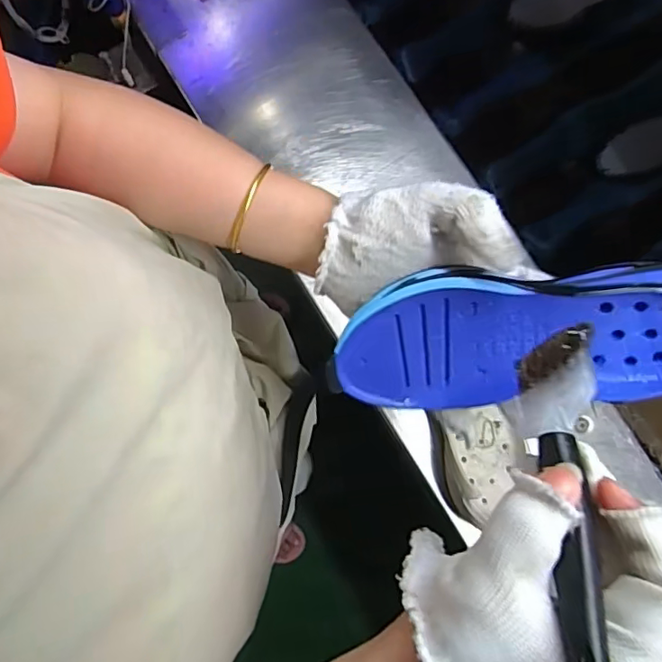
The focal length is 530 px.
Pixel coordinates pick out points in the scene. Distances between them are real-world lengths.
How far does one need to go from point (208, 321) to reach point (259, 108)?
0.44 metres

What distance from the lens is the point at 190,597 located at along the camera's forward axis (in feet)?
0.74

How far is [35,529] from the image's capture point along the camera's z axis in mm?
168

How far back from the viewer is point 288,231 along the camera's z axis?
0.32m

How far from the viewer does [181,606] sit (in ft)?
0.72

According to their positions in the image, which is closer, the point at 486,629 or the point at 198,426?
the point at 486,629

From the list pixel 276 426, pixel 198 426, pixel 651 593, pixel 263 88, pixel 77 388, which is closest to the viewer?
pixel 77 388

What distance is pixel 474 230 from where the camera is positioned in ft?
0.89

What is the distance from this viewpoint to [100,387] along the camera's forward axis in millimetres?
194

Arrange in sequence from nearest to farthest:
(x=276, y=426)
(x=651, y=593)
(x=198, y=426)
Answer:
1. (x=651, y=593)
2. (x=198, y=426)
3. (x=276, y=426)

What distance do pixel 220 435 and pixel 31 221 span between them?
0.13m

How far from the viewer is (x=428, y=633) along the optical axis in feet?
0.73

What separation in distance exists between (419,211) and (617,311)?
4.53 inches

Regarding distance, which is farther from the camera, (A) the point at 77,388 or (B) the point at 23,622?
(A) the point at 77,388

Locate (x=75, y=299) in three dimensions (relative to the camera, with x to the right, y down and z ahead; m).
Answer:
(-0.097, -0.012, 0.192)

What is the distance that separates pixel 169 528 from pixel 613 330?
0.24 meters

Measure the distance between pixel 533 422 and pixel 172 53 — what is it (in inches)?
24.39

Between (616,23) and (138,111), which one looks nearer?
(138,111)

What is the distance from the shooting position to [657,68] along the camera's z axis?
27.43 inches

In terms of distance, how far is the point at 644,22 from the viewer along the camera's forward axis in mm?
704

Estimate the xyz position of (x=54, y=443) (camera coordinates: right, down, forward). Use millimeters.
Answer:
(-94, 38, 176)

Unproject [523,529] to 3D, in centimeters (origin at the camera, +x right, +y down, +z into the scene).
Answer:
(7.0, 7.2, 20.9)

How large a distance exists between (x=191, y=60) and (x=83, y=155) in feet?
1.39
